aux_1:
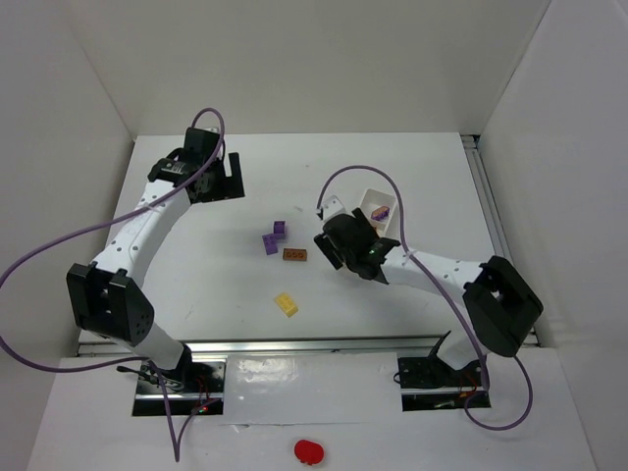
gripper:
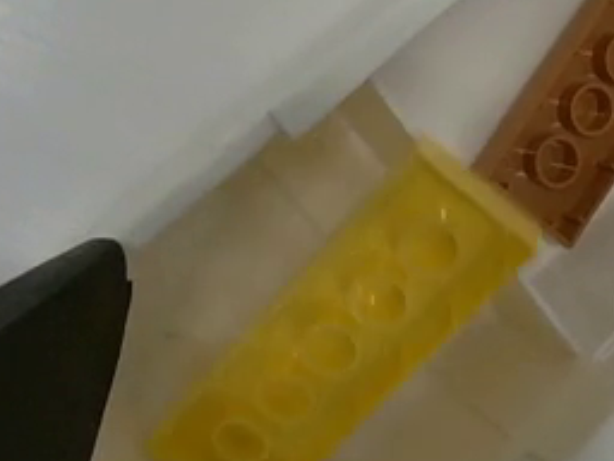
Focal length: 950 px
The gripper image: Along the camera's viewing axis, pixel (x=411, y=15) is 6 inches out.
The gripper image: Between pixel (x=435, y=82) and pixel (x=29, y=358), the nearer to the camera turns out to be pixel (x=29, y=358).
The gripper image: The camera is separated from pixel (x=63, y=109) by 8 inches.
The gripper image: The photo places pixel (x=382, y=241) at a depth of 8 inches.
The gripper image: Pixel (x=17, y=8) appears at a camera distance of 8 inches.
